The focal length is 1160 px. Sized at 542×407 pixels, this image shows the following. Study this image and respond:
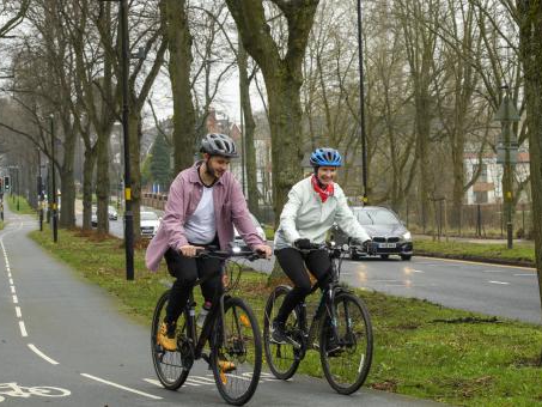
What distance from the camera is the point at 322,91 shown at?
66314mm

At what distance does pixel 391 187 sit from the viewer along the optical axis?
71.9m

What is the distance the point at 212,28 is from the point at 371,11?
37.3 ft

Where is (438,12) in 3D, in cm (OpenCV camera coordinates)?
(720, -821, 4966)

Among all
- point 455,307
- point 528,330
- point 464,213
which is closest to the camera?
point 528,330

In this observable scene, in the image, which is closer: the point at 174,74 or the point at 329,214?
the point at 329,214

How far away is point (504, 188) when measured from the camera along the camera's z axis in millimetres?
43852

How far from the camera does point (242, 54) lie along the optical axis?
48.0 meters

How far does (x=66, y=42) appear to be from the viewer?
45.2 metres

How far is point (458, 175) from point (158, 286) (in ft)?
127

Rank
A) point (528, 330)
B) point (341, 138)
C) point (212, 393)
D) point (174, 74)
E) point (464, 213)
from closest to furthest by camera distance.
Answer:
point (212, 393) → point (528, 330) → point (174, 74) → point (464, 213) → point (341, 138)

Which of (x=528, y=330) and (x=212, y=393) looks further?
(x=528, y=330)

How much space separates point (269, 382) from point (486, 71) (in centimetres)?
4424

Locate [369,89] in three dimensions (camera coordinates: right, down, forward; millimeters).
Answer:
(5366, -6252, 63293)

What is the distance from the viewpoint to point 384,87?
6292cm

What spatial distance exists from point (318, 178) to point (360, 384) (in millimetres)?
1663

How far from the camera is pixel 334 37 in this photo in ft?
205

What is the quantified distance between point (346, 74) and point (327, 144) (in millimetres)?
8597

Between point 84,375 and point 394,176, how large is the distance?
55.7m

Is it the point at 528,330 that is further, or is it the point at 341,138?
the point at 341,138

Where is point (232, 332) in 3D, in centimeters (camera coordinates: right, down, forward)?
(-28, 93, 837)

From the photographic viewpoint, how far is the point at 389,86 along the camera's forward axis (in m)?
63.3

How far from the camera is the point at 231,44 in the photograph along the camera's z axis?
49835 mm
